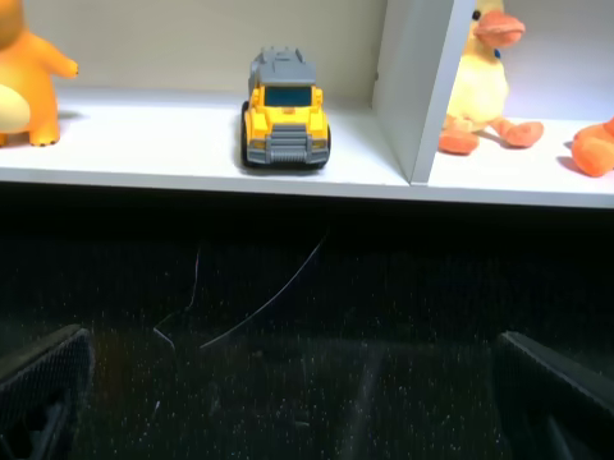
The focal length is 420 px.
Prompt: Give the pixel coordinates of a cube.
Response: There isn't a cube in this view.

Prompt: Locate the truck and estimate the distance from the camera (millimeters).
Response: column 284, row 109, 274 mm

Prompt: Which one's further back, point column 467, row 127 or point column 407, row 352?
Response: Between point column 467, row 127 and point column 407, row 352, the more distant from the lens is point column 467, row 127.

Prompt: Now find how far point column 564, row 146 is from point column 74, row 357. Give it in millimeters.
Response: Measured in 3D, the distance from point column 74, row 357 to point column 564, row 146 is 408 mm.

